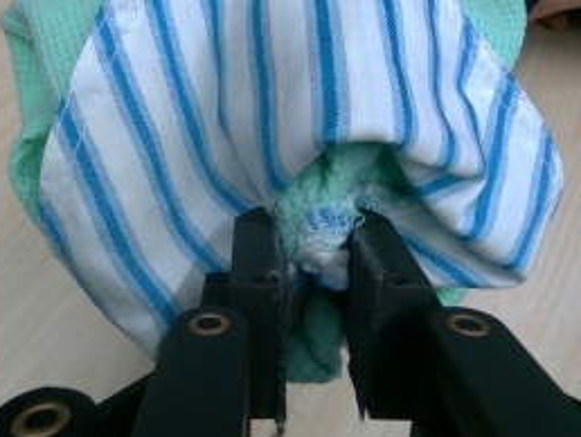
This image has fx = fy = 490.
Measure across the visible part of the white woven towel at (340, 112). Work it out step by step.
Real size: about 8.9 cm
Endpoints: (41, 170), (512, 79)
Apparent size = sqrt((512 - 41)^2 + (170 - 79)^2) = 480 px
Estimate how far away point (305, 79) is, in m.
0.081
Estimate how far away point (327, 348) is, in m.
0.097
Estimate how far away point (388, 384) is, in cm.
7.9
